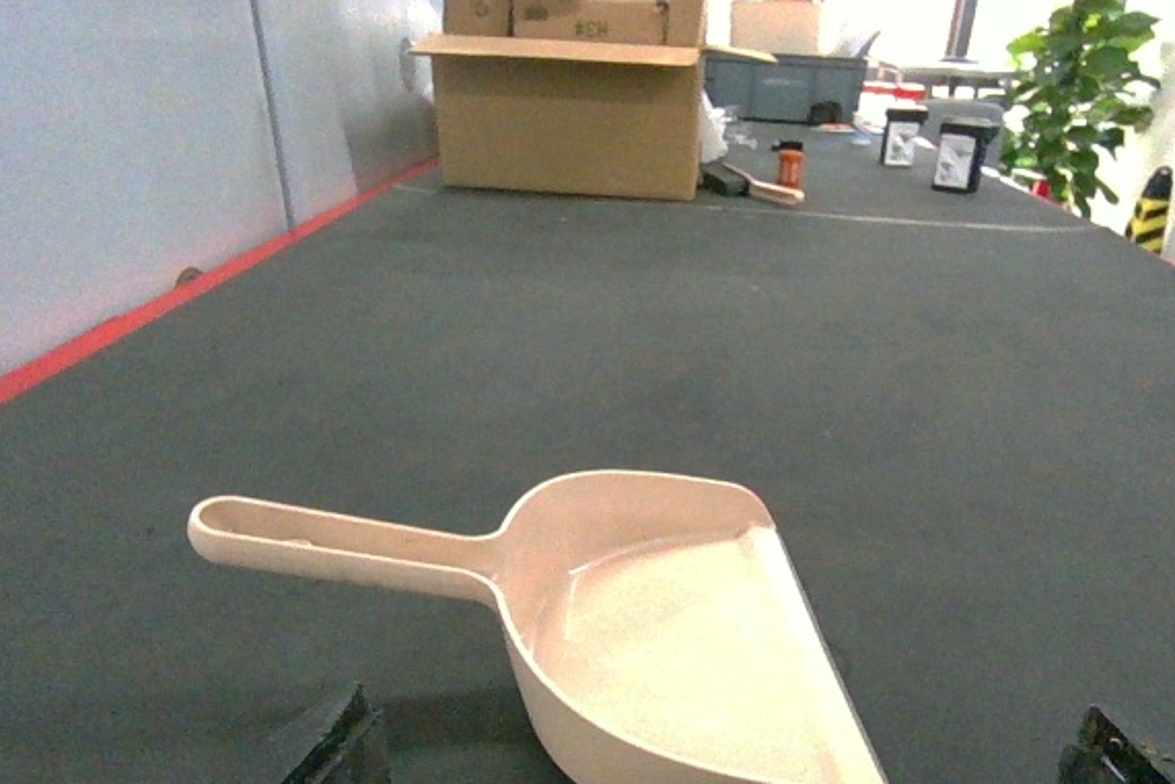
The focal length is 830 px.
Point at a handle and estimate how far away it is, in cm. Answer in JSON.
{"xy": [241, 531], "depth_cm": 35.4}
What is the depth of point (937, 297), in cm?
102.6
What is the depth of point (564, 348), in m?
0.81
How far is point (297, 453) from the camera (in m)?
0.59
